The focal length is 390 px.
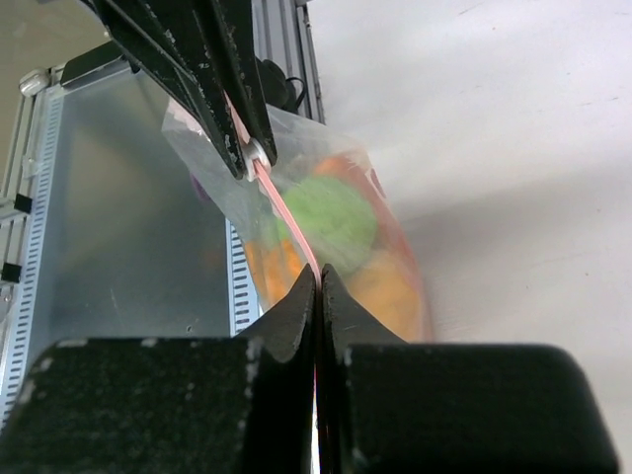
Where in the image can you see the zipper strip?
(291, 222)

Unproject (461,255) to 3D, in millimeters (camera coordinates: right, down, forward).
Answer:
(155, 18, 423)

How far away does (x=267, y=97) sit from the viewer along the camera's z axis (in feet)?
1.412

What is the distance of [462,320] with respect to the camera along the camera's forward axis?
40.2cm

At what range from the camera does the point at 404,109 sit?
503 millimetres

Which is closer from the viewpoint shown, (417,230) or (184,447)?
(184,447)

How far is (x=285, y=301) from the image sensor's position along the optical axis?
0.379 ft

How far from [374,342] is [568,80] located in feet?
1.652

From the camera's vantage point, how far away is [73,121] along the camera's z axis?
2.275 feet

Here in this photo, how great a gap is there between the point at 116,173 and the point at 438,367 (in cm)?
69.3

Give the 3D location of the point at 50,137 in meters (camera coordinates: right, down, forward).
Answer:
(-0.490, -0.184, 0.693)

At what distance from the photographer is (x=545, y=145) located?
432mm

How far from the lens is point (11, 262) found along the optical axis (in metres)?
0.620

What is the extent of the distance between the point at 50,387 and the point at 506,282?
42.9cm

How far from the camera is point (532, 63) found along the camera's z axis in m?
0.468

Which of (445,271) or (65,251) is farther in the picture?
(65,251)

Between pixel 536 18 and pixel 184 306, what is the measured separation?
0.588 meters

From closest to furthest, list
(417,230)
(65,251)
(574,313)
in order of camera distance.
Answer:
1. (574,313)
2. (417,230)
3. (65,251)
